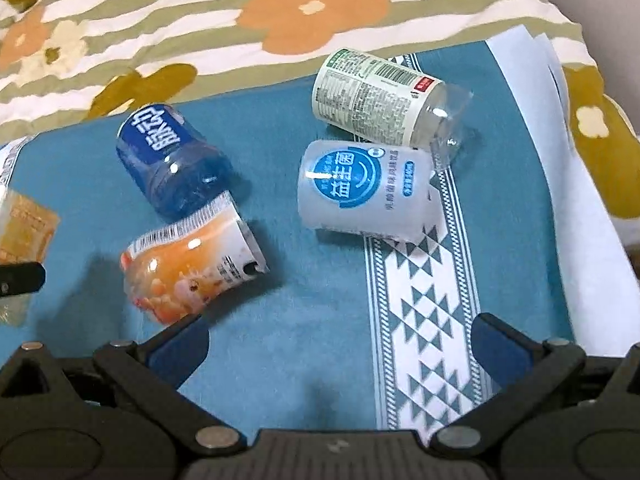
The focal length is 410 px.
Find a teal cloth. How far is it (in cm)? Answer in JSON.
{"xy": [291, 352], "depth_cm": 25.1}
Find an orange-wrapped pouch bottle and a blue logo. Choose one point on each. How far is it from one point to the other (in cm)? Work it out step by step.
Orange-wrapped pouch bottle: at (175, 268), depth ≈ 22.5 cm
Blue logo: at (347, 176), depth ≈ 23.7 cm
Difference across the image ≈ 11.3 cm
Depth difference = 23.7 − 22.5 = 1.2 cm
Straight-line distance = √(difference across the image² + depth difference²) = √(11.3² + 1.2²) = 11.4 cm
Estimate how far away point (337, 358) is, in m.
0.247
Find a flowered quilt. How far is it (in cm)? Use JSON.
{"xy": [242, 6], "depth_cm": 74.0}
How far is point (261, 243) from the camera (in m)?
0.289
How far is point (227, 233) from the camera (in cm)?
23.1
